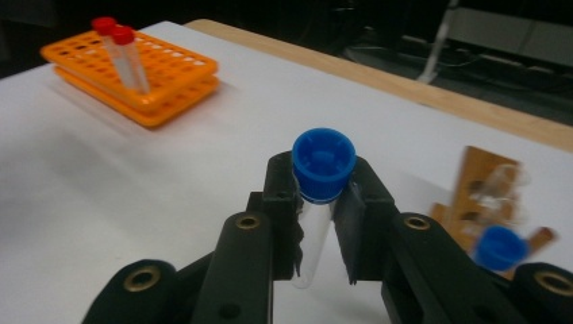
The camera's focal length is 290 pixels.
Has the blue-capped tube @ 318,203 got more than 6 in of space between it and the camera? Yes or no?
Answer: No
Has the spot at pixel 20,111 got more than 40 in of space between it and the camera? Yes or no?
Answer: No
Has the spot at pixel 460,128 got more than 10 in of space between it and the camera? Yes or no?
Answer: Yes
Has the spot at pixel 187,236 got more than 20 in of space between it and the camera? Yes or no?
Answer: No
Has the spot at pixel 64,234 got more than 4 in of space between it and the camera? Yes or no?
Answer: Yes
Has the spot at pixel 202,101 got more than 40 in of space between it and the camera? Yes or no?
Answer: No
